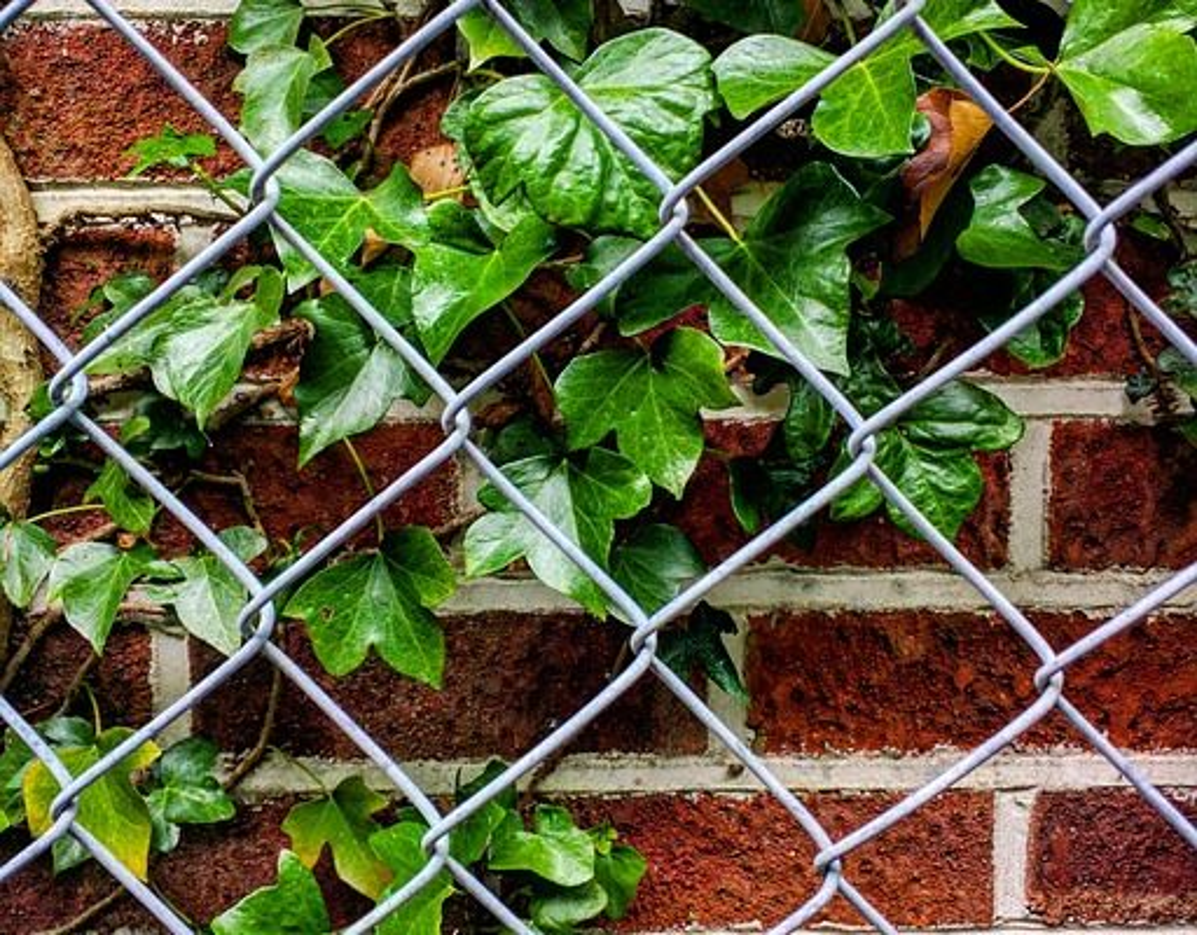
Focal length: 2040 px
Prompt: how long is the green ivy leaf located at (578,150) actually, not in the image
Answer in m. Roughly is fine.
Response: 0.08 m.

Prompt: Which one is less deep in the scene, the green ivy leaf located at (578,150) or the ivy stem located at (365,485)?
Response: The green ivy leaf.

